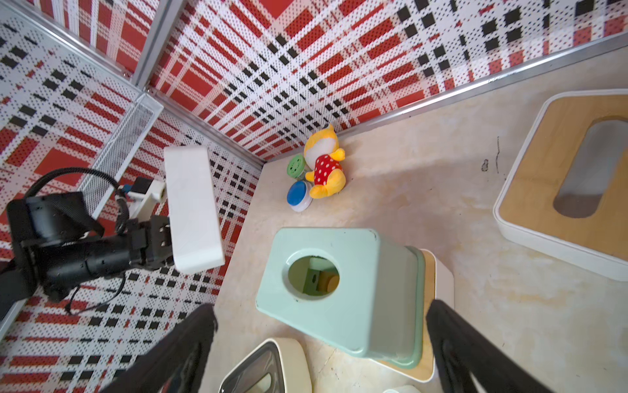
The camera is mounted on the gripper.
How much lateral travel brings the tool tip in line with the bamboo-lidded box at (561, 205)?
27.4 cm right
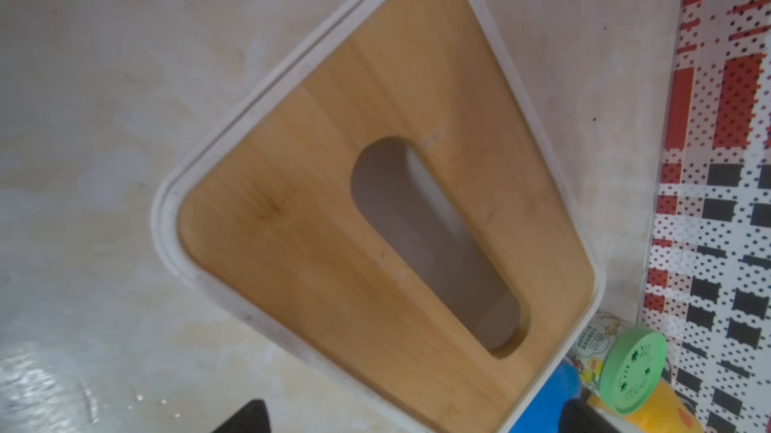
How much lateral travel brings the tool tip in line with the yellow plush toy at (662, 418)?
20.9 cm right
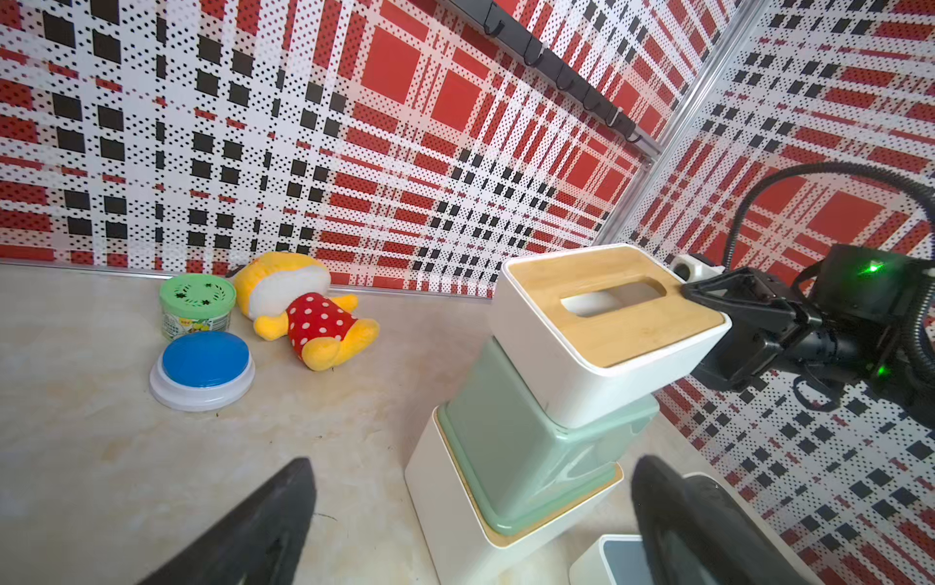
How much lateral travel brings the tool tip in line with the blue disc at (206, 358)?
27.9 cm left
